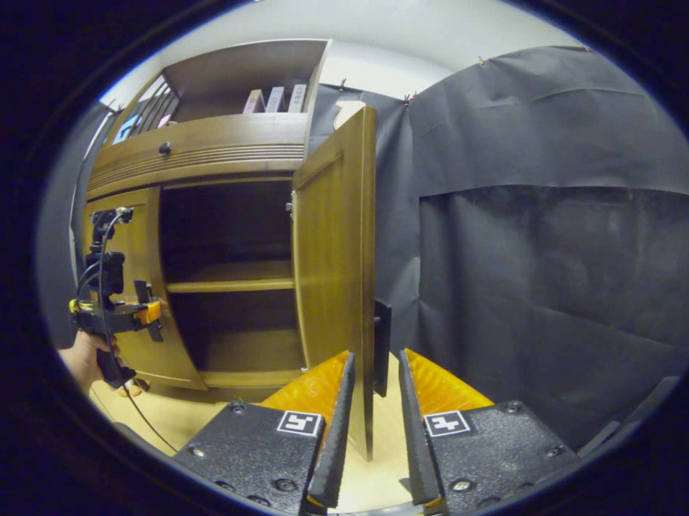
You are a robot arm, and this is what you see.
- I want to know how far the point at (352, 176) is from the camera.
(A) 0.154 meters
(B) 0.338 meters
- (A)
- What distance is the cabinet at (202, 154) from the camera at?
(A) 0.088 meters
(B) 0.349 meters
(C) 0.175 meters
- (B)
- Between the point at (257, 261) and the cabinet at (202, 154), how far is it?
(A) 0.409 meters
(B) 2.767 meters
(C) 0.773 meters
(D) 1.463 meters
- (A)
